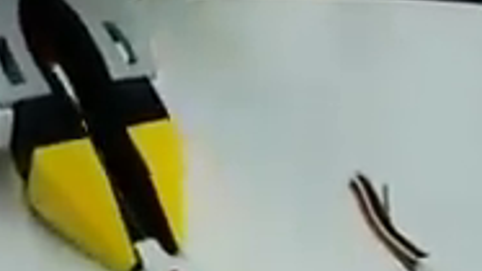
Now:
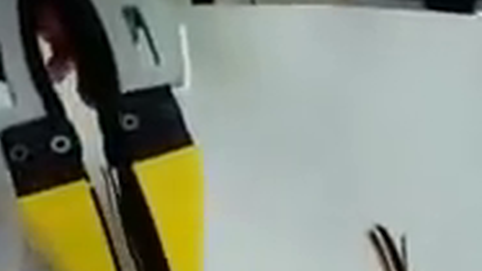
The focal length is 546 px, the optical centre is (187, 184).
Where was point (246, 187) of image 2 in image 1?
[227, 146]
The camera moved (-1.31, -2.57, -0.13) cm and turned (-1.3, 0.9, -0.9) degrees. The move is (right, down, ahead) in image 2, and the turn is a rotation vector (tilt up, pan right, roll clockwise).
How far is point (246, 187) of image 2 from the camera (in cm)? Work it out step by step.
Same point in image 1: (227, 146)
Lens distortion: small
Corrected for the turn = (227, 146) rotated by (1.3, -0.9, 0.9) degrees = (219, 134)
Disparity in y = 134 - 187 = -53 px
Pixels from centre = 134 - 184 = -50 px
Depth = (focal length × move down - pixels from centre × move ahead) / disparity = (546 × (-2.57) - (-50) × (-0.13)) / (-53) = (-1403.22 - 6.5) / (-53) = -1409.72 / (-53) = 26.6 cm
